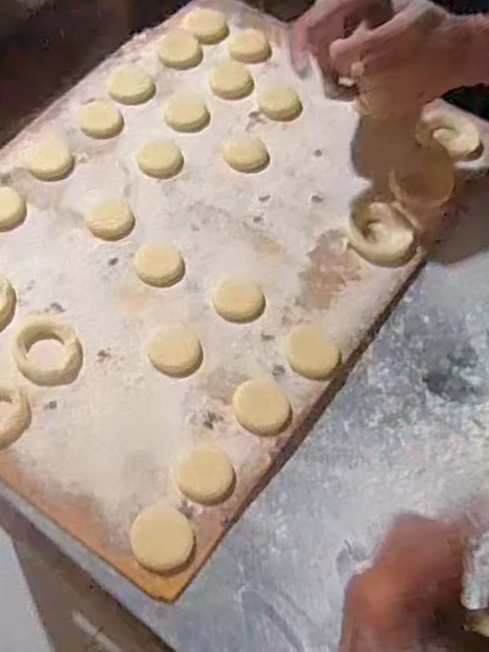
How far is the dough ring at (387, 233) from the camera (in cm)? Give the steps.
Edge pixels: (351, 202), (412, 258)
Real size: about 8.2 cm
Apparent size = sqrt((412 - 351)^2 + (258 - 202)^2) = 83 px
Focal length: about 600 px
Depth = focal length * real size / apparent size = 600 * 8.2 / 83 = 59.3 cm
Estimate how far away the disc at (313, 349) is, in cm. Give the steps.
Edge pixels: (285, 354), (341, 354)
Real size: about 5.0 cm
Apparent size = 341 - 285 = 56 px
Depth = focal length * real size / apparent size = 600 * 5.0 / 56 = 53.6 cm
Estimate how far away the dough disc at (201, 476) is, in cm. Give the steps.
Edge pixels: (174, 476), (235, 476)
Real size: about 5.0 cm
Apparent size = 235 - 174 = 61 px
Depth = focal length * real size / apparent size = 600 * 5.0 / 61 = 49.2 cm
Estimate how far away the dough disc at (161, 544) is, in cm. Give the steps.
Edge pixels: (161, 503), (162, 575)
Real size: about 5.6 cm
Apparent size = sqrt((162 - 161)^2 + (575 - 503)^2) = 72 px
Depth = focal length * real size / apparent size = 600 * 5.6 / 72 = 46.7 cm
